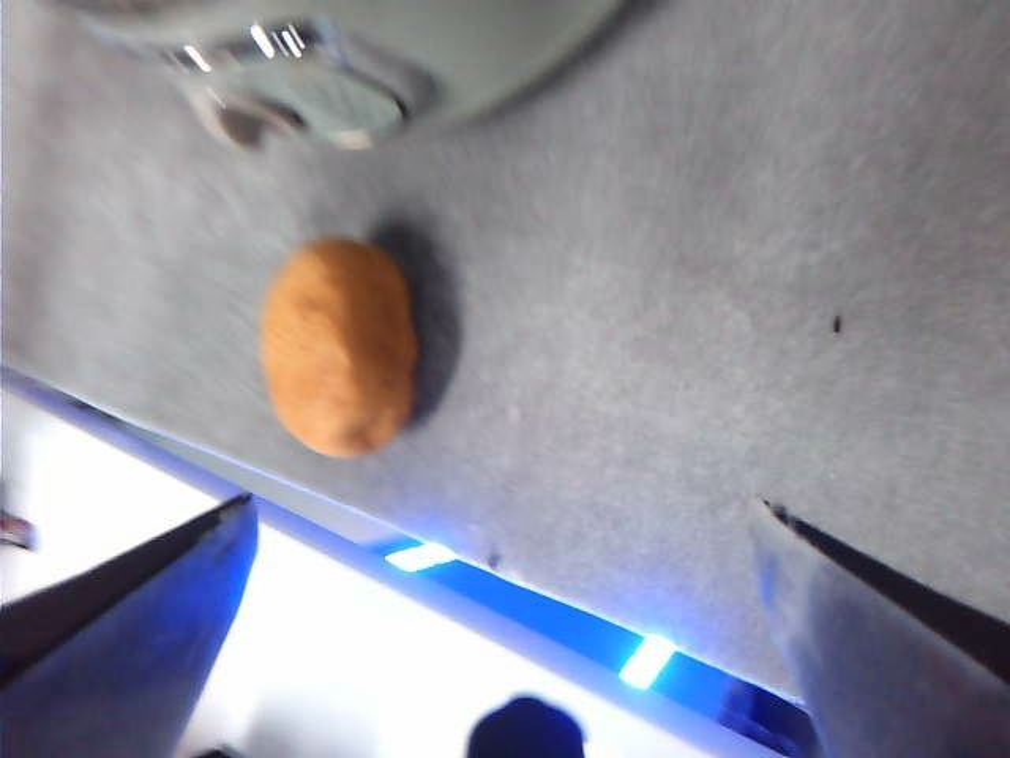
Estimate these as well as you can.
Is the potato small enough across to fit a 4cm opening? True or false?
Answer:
False.
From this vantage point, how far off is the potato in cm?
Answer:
28.1cm.
